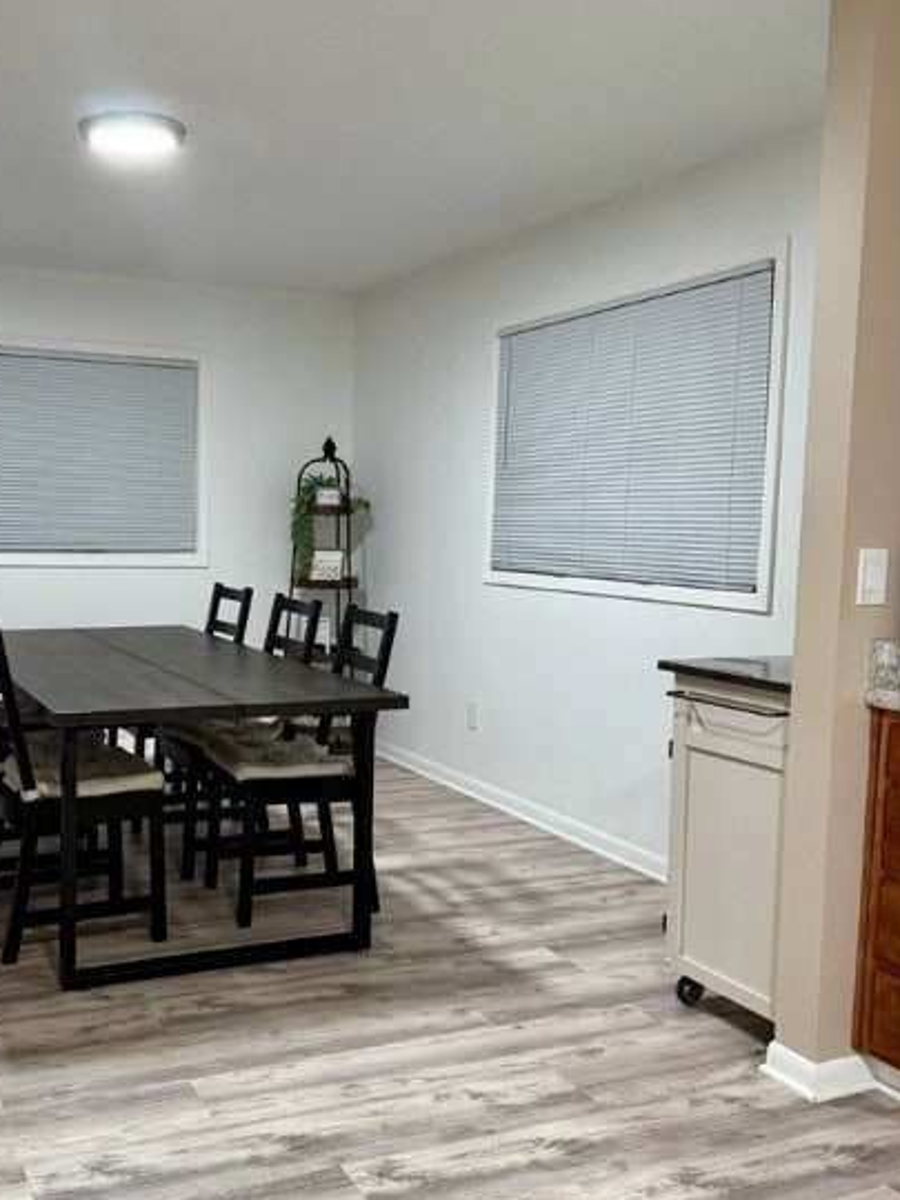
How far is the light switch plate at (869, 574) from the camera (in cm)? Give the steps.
Opposite edges: (873, 548), (869, 607)
Actual span ≈ 13.3 cm
Apparent span = √((873 − 869)² + (607 − 548)²) = 59 px
Focal length ≈ 1140 px
Depth = focal length × actual span ÷ apparent span = 1140 × 13.3 ÷ 59 = 257.0 cm
